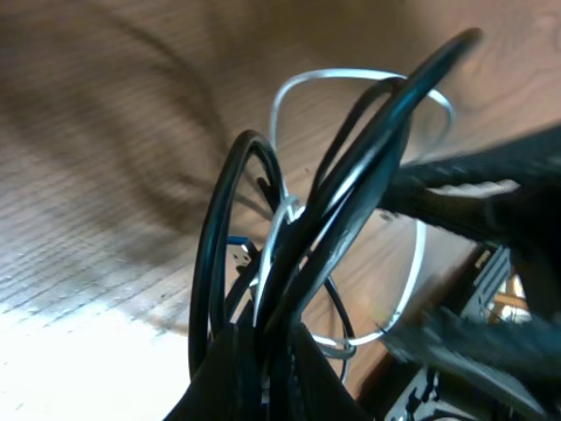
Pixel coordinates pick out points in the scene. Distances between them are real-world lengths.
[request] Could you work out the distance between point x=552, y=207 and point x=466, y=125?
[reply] The distance of point x=552, y=207 from point x=466, y=125 is about 12.6 inches.
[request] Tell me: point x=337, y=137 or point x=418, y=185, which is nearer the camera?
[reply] Comparing how far point x=337, y=137 and point x=418, y=185 are from the camera, the nearer is point x=418, y=185.
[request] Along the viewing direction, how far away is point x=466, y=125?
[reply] From the lens, point x=466, y=125 is about 16.9 inches away.
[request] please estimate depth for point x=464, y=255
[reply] The camera's distance to point x=464, y=255 comes out to 18.3 inches.
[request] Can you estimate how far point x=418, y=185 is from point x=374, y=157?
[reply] The distance separating point x=374, y=157 and point x=418, y=185 is roughly 1.9 inches.
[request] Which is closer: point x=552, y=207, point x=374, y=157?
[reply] Out of point x=552, y=207 and point x=374, y=157, closest to the camera is point x=374, y=157.
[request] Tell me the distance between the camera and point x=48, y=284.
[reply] Measured from the camera, point x=48, y=284 is 6.6 inches away.
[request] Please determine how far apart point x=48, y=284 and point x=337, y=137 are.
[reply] The distance of point x=48, y=284 from point x=337, y=137 is about 7.5 inches.
